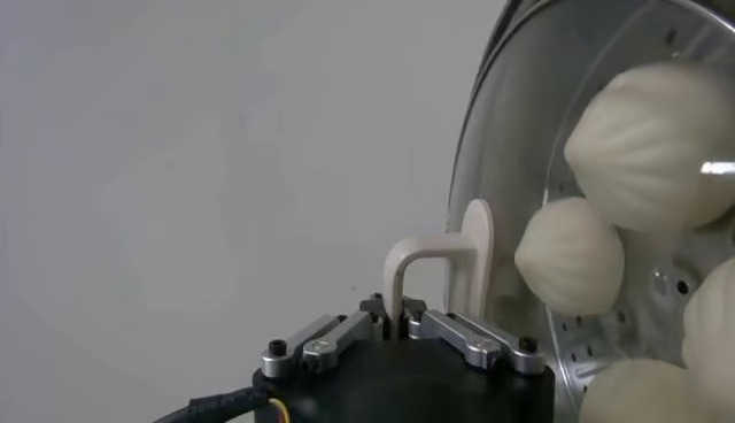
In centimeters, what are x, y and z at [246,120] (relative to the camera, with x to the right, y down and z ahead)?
(-16.1, -12.3, 48.7)

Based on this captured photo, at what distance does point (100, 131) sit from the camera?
0.493m

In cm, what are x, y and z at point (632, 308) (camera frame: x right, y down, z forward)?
(15.3, 5.5, 21.9)

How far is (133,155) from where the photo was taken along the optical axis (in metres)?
0.498

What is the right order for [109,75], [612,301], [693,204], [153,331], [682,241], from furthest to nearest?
[153,331], [109,75], [612,301], [682,241], [693,204]

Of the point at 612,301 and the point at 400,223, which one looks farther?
the point at 400,223

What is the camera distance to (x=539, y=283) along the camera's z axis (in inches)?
9.44

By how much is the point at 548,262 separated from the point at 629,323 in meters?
0.058

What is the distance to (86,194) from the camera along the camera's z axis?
0.507 m

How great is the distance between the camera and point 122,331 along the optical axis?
533 mm

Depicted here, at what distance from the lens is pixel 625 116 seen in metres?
0.151

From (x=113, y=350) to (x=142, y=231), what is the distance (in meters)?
0.183

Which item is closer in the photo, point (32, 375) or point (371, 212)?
point (371, 212)

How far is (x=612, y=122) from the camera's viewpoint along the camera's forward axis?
0.154 metres

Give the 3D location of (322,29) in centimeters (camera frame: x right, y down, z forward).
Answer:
(-6.1, -22.9, 46.5)

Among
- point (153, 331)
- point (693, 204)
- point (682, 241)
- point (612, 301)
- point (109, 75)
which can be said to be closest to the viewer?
point (693, 204)

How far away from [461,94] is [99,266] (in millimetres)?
543

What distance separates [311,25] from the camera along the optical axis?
0.464 m

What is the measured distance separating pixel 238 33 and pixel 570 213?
0.436 meters

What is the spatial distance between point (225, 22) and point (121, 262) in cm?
35.2

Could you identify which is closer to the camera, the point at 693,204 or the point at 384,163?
the point at 693,204

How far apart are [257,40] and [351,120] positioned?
15.2 centimetres

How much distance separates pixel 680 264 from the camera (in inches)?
7.17
